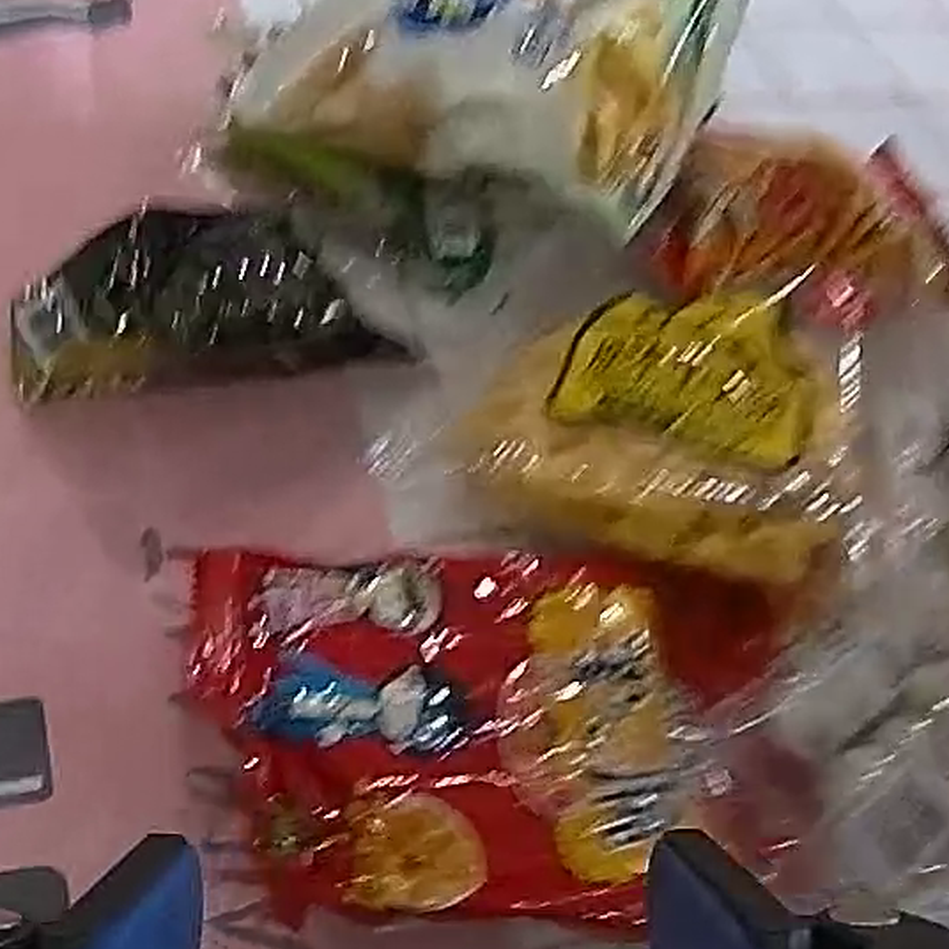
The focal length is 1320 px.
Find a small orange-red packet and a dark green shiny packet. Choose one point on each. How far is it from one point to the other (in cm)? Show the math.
Small orange-red packet: pixel (808, 216), depth ≈ 32.1 cm
Dark green shiny packet: pixel (170, 296), depth ≈ 29.9 cm
Offset in the image plane ≈ 15.9 cm
Depth offset = 32.1 − 29.9 = 2.2 cm
Distance = √(offset in the image plane² + depth offset²) = √(15.9² + 2.2²) = 16.1 cm
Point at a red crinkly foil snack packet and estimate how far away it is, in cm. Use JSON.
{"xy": [436, 739], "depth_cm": 24.1}
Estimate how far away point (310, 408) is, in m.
0.314
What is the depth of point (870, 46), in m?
0.429
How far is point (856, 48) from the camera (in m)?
0.426
